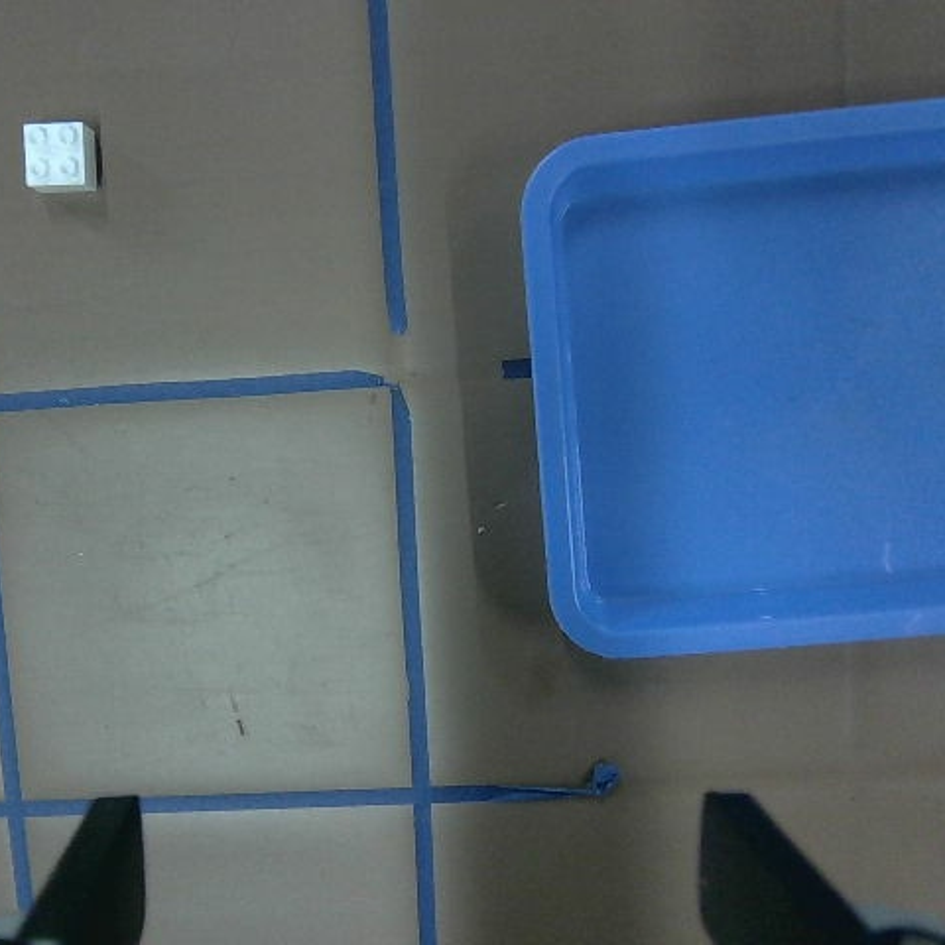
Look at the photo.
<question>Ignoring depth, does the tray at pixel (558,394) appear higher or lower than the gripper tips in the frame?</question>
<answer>higher</answer>
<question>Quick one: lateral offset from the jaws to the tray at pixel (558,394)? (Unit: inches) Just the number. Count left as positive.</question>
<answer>-3.5</answer>
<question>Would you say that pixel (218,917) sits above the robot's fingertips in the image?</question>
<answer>no</answer>
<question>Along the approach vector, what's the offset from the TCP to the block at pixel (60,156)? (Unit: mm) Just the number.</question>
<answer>346</answer>
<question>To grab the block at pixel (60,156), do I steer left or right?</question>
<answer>left</answer>
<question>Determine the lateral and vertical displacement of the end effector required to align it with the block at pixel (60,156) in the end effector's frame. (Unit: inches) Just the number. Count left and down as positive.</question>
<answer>[6.8, -7.4]</answer>
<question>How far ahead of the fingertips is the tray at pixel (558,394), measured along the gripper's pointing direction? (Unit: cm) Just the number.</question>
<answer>31.3</answer>
